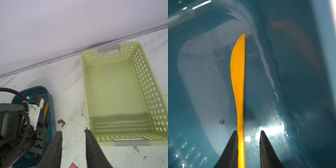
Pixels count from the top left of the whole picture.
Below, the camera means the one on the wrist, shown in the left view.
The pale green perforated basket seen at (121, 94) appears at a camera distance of 356 mm.
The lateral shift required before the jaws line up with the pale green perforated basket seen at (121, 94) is 187 mm to the right.
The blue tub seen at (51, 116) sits 252 mm from the gripper's fingertips.
